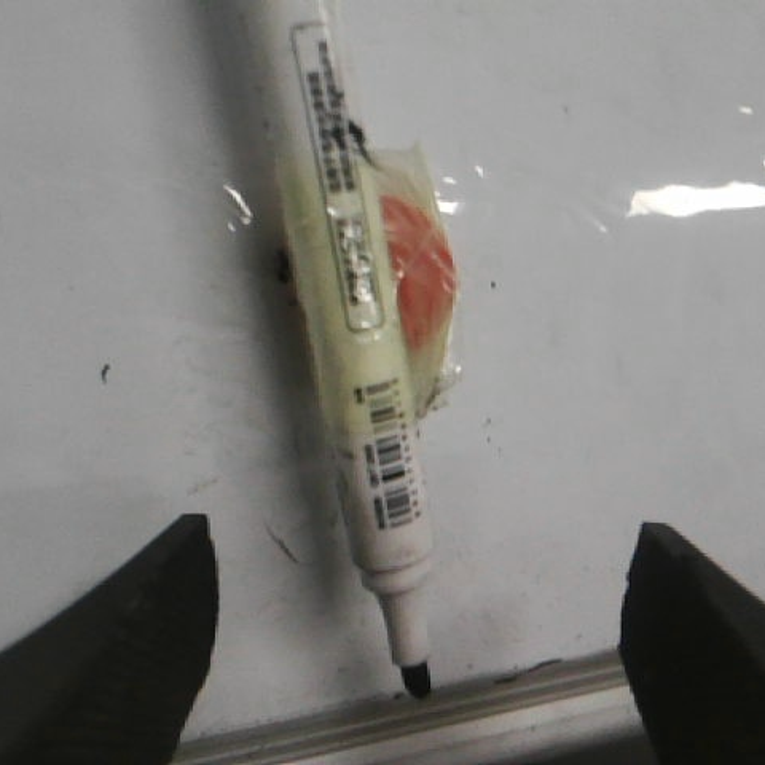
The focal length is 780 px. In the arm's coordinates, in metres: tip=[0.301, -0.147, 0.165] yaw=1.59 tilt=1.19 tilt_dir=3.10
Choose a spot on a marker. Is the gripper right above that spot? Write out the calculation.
Marker: at (343, 278)
Going straight down, the gripper lands at: (398, 656)
Offset right in the picture ~ -0.018 m
Offset up in the picture ~ 0.032 m
Picture right, in the arm's axes = (cos(yaw), sin(yaw)) = (cos(1.59), sin(1.59)) = (-0.019, 1.000)
Picture up, in the arm's axes = (-sin(yaw), cos(yaw)) = (-1.000, -0.019)
Move = offset right * picture right + offset up * picture up = -0.018 * (-0.019, 1.000) + 0.032 * (-1.000, -0.019) = (-0.032, -0.019) m
New position = tip + move = (0.301, -0.147) + (-0.032, -0.019) = (0.269, -0.166) m
Length of the move = sqrt((-0.032)**2 + (-0.019)**2) = 0.037 m
Lined up (within 0.02 m)? 0.037 >= 0.02, so no
